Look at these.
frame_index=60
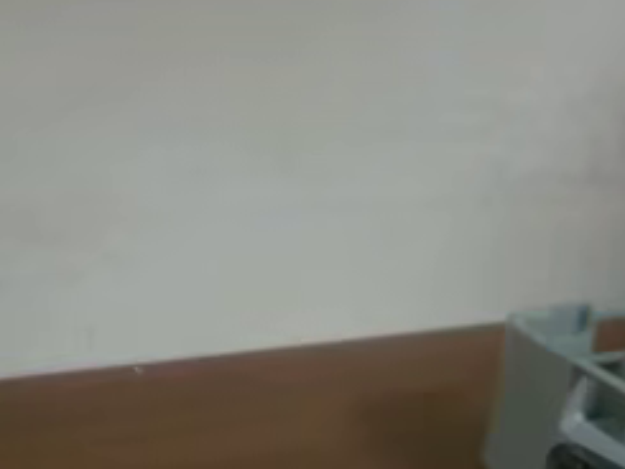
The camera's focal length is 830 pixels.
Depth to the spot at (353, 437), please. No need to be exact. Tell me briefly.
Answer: About 61 cm from the camera.
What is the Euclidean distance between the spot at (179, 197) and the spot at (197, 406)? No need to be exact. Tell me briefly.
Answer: Roughly 16 cm in a straight line.
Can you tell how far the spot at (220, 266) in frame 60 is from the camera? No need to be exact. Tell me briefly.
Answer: About 69 cm.
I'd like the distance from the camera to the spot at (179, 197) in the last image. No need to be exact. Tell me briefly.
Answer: Somewhere near 66 cm.
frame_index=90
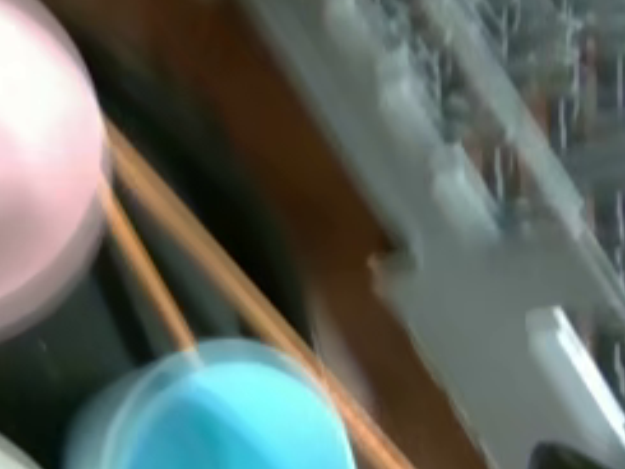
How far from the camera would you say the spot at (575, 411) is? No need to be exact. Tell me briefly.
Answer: 35 cm, roughly.
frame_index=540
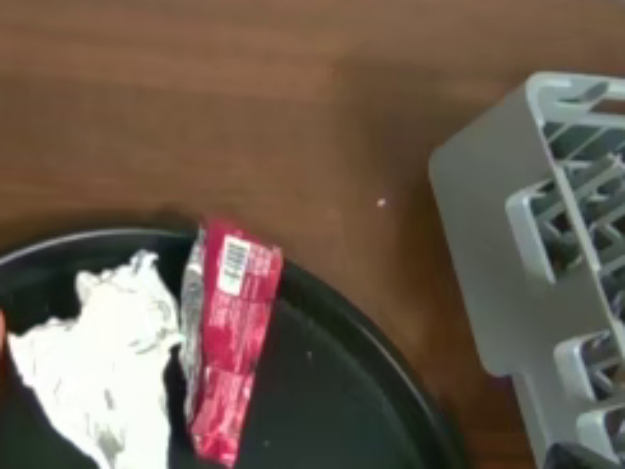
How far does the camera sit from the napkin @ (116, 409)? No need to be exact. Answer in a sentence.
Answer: It's about 43 cm away.
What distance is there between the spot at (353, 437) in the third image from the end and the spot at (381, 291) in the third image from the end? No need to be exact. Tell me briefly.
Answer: Best guess: 19 cm.
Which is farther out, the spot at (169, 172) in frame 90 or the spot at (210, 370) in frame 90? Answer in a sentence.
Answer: It's the spot at (169, 172) in frame 90.
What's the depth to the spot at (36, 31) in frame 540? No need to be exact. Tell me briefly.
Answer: Depth: 54 cm.
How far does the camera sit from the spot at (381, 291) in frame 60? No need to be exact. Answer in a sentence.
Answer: It's 76 cm away.
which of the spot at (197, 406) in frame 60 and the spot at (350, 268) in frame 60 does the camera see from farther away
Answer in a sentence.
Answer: The spot at (350, 268) in frame 60 is the farther one.
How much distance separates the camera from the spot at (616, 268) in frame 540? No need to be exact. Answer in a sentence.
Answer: The depth is 64 cm.
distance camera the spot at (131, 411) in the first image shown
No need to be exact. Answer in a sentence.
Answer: The spot at (131, 411) in the first image shown sits about 61 cm away.
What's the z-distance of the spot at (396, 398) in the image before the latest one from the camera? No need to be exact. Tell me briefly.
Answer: About 38 cm from the camera.
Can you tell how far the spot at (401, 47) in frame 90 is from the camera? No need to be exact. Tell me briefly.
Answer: Approximately 32 cm.
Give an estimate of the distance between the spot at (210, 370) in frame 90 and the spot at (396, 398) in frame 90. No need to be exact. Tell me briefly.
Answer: Roughly 14 cm.
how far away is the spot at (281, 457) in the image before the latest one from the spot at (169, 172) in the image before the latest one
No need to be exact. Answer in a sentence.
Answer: My estimate is 12 cm.
